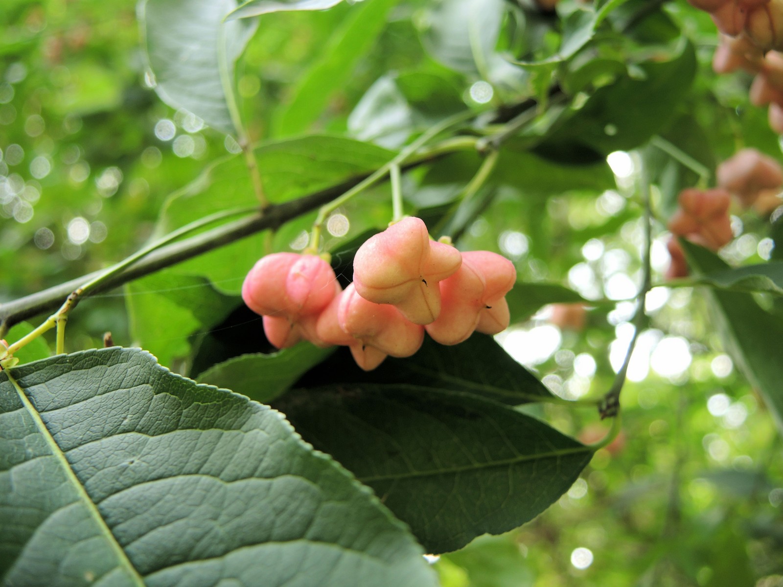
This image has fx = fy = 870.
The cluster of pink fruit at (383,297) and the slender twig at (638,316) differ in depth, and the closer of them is the cluster of pink fruit.
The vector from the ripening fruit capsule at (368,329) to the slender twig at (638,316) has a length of 6 cm.
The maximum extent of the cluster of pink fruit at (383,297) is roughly 3 cm.
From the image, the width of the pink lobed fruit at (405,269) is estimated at 1 cm.
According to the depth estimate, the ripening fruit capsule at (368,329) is 11 cm from the camera.
